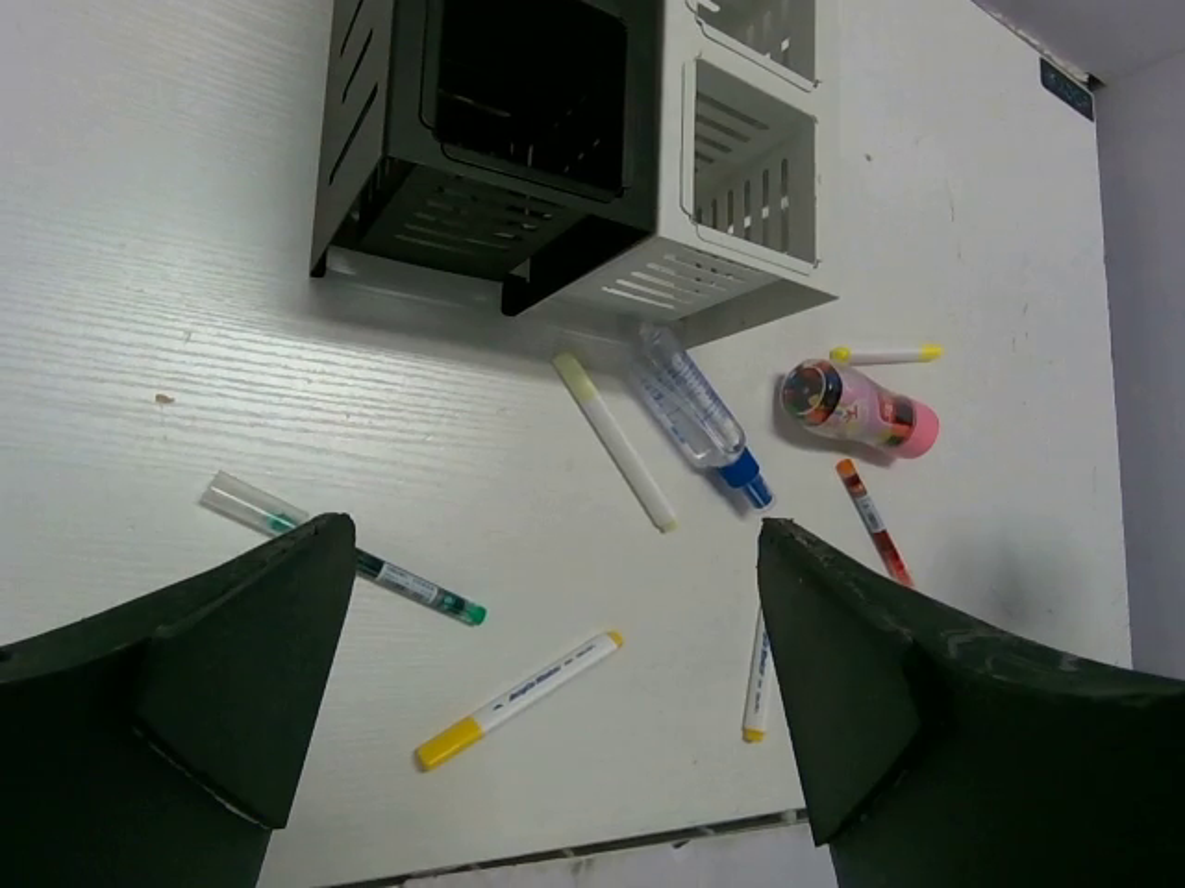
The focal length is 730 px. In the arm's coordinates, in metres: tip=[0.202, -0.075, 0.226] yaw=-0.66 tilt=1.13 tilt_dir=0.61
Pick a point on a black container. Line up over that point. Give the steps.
Black container: pixel (491, 130)
Spot straight below the gripper: (313, 550)
Offset right in the image: about 0.057 m
Offset up in the image: about 0.196 m
Image right, in the arm's axes = (cos(yaw), sin(yaw)) = (cos(-0.66), sin(-0.66)) = (0.790, -0.613)
Image up, in the arm's axes = (-sin(yaw), cos(yaw)) = (0.613, 0.790)
Move = offset right * image right + offset up * image up = 0.057 * (0.790, -0.613) + 0.196 * (0.613, 0.790) = (0.165, 0.120) m
Target = tip + move = (0.202, -0.075) + (0.165, 0.120) = (0.367, 0.045) m
Length of the move = sqrt(0.165^2 + 0.120^2) = 0.204 m
Already lined up (within 0.02 m)? 0.204 >= 0.02, so no
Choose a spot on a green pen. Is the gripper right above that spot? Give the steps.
Green pen: pixel (232, 498)
Spot straight below the gripper: (313, 550)
Offset right in the image: about -0.036 m
Offset up in the image: about 0.022 m
Image right, in the arm's axes = (cos(yaw), sin(yaw)) = (cos(-0.66), sin(-0.66)) = (0.790, -0.613)
Image up, in the arm's axes = (-sin(yaw), cos(yaw)) = (0.613, 0.790)
Move = offset right * image right + offset up * image up = -0.036 * (0.790, -0.613) + 0.022 * (0.613, 0.790) = (-0.015, 0.039) m
Target = tip + move = (0.202, -0.075) + (-0.015, 0.039) = (0.187, -0.036) m
Length of the move = sqrt((-0.015)^2 + 0.039^2) = 0.042 m
Lined up (within 0.02 m)? 0.042 >= 0.02, so no
